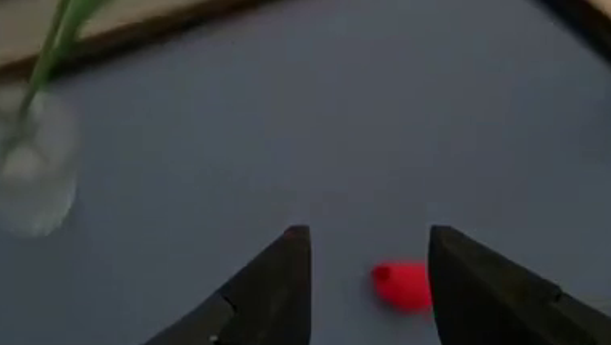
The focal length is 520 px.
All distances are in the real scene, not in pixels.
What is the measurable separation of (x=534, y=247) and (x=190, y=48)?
363mm

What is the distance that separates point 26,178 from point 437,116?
0.372 m

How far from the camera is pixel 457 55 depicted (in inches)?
23.28

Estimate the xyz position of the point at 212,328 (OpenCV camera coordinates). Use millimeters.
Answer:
(-11, 19, 64)

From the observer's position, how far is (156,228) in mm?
376

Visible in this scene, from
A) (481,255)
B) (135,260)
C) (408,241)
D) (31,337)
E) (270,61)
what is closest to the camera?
(481,255)

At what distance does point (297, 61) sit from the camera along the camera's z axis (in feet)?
1.676

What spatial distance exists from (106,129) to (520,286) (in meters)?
0.386

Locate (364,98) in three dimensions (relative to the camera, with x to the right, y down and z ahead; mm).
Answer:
(59, -73, 508)

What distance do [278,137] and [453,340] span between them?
37.1cm

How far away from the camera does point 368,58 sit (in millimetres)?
543

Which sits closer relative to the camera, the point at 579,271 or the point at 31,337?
the point at 31,337

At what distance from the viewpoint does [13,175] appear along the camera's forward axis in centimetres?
29.7

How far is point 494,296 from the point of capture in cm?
7.3

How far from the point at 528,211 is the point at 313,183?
0.213 m

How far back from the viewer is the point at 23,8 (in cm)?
155.6

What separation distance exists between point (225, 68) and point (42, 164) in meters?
0.212

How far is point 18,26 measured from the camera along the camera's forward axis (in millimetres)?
1516

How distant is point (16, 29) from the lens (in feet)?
4.950

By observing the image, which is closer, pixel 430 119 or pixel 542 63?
pixel 430 119

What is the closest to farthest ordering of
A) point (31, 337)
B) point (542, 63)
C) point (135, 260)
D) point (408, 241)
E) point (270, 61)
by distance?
point (31, 337) → point (135, 260) → point (408, 241) → point (270, 61) → point (542, 63)

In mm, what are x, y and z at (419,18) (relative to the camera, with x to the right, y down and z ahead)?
(136, -183, 608)

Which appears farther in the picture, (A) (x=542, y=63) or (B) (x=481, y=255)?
(A) (x=542, y=63)
